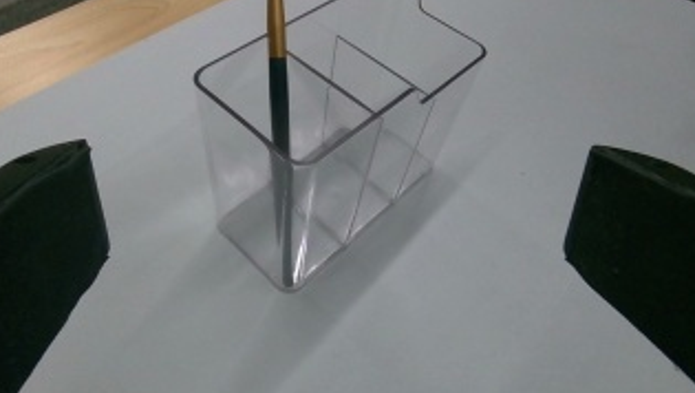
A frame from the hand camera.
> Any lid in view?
No.
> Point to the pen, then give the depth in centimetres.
<279, 107>, 20.1 cm
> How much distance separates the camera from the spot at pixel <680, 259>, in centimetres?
Roughly 7.3 cm from the viewpoint.
